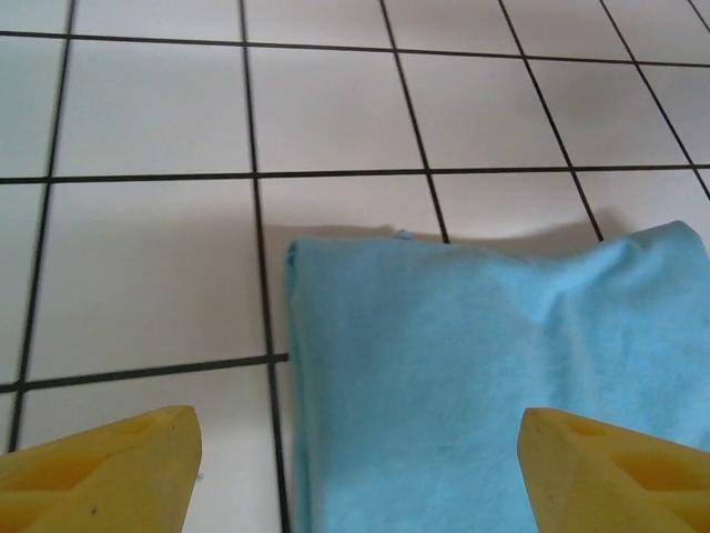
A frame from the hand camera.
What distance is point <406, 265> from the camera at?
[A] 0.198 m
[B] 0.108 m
A
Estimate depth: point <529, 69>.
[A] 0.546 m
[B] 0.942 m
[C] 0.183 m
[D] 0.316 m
D
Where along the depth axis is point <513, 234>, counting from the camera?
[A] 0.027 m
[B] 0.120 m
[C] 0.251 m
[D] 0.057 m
C
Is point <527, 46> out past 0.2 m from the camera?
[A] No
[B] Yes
B
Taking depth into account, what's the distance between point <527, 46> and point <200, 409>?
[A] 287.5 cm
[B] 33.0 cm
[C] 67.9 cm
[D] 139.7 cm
B
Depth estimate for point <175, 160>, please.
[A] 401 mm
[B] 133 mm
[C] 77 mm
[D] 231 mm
D
